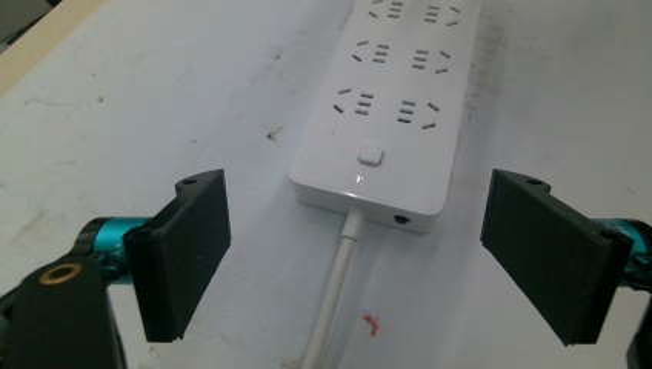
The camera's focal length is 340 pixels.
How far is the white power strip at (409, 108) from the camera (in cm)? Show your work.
Physical size ≈ 8.5 cm
Opposite edges: (320, 92), (460, 118)
Apparent size = √((460 - 320)² + (118 - 92)²) = 142 px
Depth = focal length × physical size / apparent size = 340 × 8.5 / 142 = 20.4 cm
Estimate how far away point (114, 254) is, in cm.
7.5
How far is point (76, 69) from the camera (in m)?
0.291
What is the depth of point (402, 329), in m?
0.171
